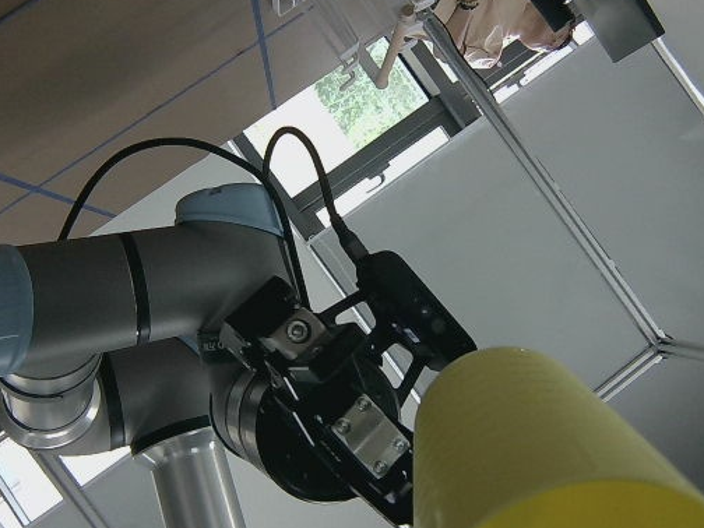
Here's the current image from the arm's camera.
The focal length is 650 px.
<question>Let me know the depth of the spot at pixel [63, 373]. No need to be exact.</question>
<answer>approx. 50 centimeters</answer>
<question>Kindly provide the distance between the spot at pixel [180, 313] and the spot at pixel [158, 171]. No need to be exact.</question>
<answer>approx. 86 centimeters</answer>
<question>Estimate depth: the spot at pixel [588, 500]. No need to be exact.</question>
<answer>approx. 19 centimeters</answer>
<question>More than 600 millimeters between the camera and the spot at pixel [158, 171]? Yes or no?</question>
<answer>yes</answer>
